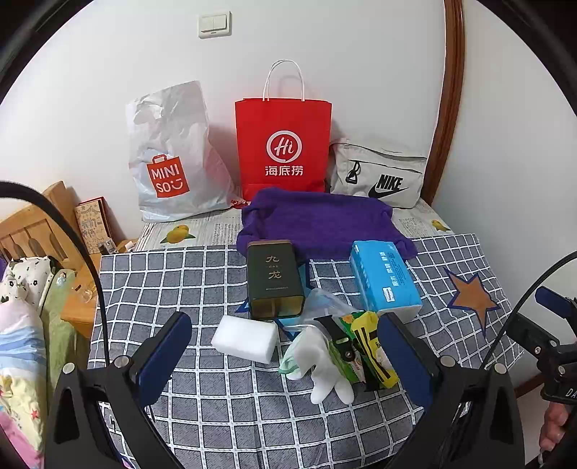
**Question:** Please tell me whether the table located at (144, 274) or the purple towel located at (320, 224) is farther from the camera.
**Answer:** My answer is the purple towel.

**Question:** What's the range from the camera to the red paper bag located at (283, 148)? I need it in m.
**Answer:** I'd say 0.504 meters.

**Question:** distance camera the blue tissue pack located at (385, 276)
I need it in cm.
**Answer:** Maybe 34.1 centimeters.

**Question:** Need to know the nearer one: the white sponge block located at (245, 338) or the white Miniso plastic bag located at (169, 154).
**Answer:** The white sponge block sits closer.

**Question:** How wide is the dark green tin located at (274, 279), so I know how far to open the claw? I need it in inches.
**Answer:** Probably around 3.1 inches.

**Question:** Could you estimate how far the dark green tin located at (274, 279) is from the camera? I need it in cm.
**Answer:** Its depth is about 32.6 centimeters.

